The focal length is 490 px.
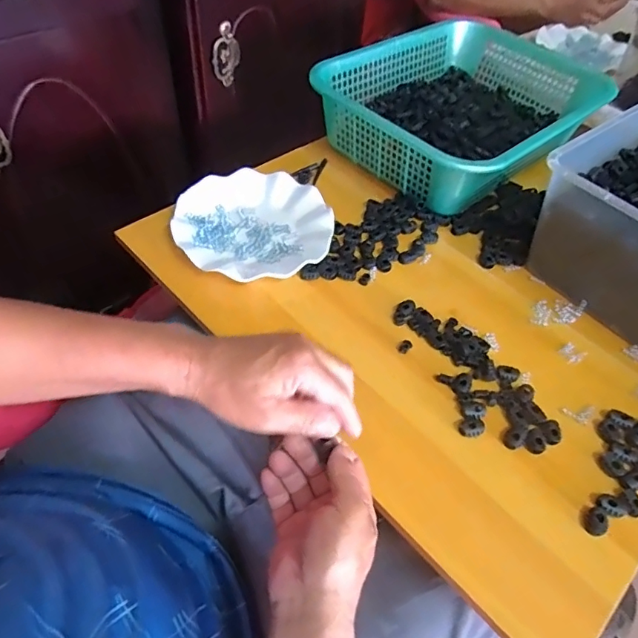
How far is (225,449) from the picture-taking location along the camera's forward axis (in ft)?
1.619

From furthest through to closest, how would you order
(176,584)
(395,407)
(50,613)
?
1. (395,407)
2. (176,584)
3. (50,613)

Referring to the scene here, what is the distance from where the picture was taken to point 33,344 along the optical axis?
326 mm

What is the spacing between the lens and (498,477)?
44.1 centimetres

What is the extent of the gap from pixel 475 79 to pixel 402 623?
81.4cm

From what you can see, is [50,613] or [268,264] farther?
[268,264]

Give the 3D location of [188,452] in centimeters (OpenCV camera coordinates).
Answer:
(-12.4, 12.6, 46.8)

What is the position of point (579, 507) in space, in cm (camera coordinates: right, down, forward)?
(22.1, 16.0, 42.0)

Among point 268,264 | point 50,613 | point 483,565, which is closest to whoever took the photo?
point 50,613

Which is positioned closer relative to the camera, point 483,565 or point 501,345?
point 483,565

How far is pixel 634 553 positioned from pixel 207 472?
365 mm

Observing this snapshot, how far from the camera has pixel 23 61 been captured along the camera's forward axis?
597mm

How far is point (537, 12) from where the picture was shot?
3.525 ft

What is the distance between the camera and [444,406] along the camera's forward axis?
0.476m

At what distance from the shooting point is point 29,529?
1.020ft

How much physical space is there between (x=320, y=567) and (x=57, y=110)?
0.646 metres

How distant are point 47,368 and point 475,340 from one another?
38.9 cm

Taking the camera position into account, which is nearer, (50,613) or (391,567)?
(50,613)

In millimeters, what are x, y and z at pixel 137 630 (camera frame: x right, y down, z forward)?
(-105, 180, 286)

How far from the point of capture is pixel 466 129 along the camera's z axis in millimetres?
658

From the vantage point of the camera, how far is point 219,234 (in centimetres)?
57.5

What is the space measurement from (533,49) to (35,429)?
0.911 metres

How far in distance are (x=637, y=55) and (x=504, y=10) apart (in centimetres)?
32.2
